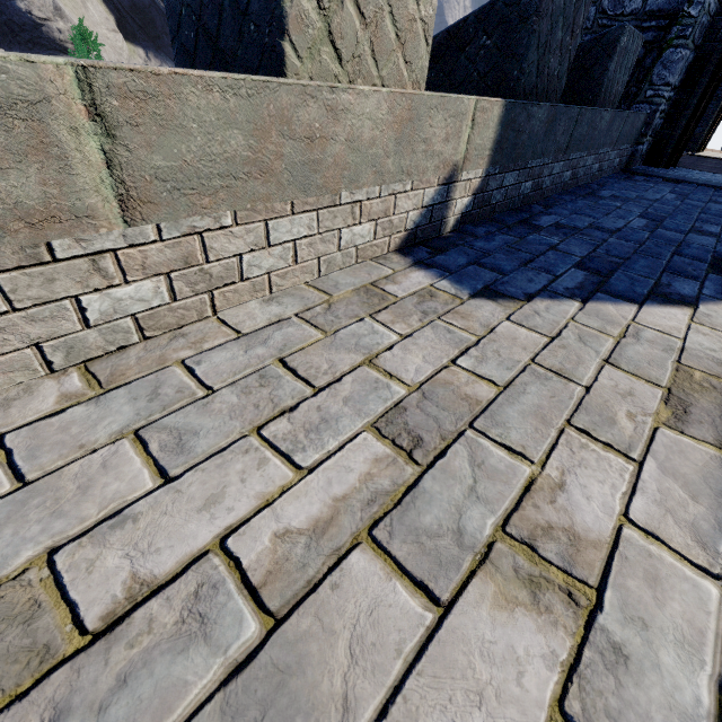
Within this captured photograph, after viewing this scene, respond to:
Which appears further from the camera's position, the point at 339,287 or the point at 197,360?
the point at 339,287

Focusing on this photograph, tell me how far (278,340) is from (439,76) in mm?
4192

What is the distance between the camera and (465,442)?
4.52 ft

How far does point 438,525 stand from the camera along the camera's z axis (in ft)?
3.65

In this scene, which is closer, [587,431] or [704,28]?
[587,431]

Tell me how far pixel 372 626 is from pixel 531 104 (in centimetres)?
441

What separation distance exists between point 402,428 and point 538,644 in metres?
0.76

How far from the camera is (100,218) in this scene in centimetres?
140

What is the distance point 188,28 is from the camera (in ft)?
7.49

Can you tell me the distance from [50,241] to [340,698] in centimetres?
169

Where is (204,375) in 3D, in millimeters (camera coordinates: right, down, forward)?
(-675, 61, 1561)

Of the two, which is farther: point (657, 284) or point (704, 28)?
point (704, 28)

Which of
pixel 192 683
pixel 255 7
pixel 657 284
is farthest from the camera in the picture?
pixel 657 284

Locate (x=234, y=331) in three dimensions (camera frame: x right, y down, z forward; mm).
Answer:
(-672, -158, 1910)

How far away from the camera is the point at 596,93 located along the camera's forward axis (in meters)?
5.55

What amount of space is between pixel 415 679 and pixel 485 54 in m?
5.08

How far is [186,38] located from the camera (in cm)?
234

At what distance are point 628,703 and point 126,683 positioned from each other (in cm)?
111

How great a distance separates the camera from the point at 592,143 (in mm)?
5488

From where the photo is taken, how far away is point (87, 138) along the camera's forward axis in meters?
1.27

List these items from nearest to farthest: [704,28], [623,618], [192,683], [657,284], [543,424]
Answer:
[192,683]
[623,618]
[543,424]
[657,284]
[704,28]

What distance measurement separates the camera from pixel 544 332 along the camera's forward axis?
2.13 meters

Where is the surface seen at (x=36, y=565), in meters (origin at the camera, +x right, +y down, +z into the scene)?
(-0.87, 0.55, 0.96)
